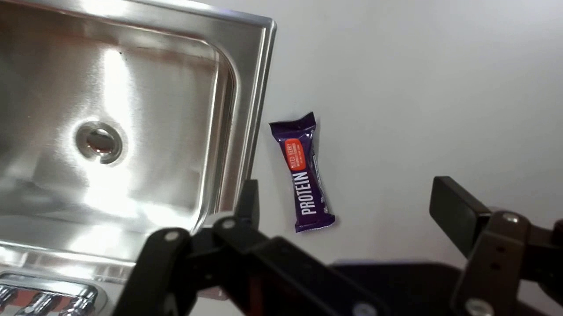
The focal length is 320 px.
please estimate depth for pixel (509, 57)
Answer in inches. A rough figure will do. Digits only.
Answer:
14
Range to pixel (188, 199)? Answer in inches. A rough figure will do. Digits only.
Answer:
20
Given pixel (107, 226) and pixel (243, 213), return the one closer to the camera.
Answer:
pixel (243, 213)
How far is pixel (243, 213) located from pixel (457, 22)? Answer in inches. A rough figure will do. Digits only.
Answer:
13
Depth reading at pixel (471, 278)? Answer in inches. A rough figure will do. Digits only.
Answer:
3
I want to know how far pixel (370, 188) is from the camera. Answer in inches. A rough figure will do. Digits only.
Answer:
15
Please tell me the depth of pixel (457, 22) as seen from the camera. Answer in inches. A rough figure will do. Digits only.
Answer:
13
